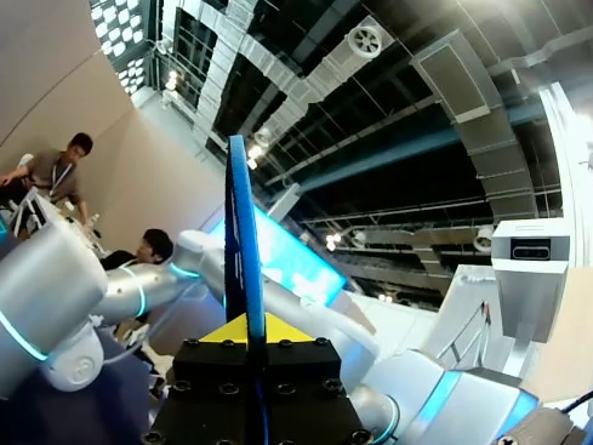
Pixel (157, 221) lies at roughly 6 feet from the camera.
The z-distance from the camera to pixel (393, 17) is 9 feet.
Looking at pixel (410, 207) and pixel (194, 178), the camera sits closer to pixel (194, 178).
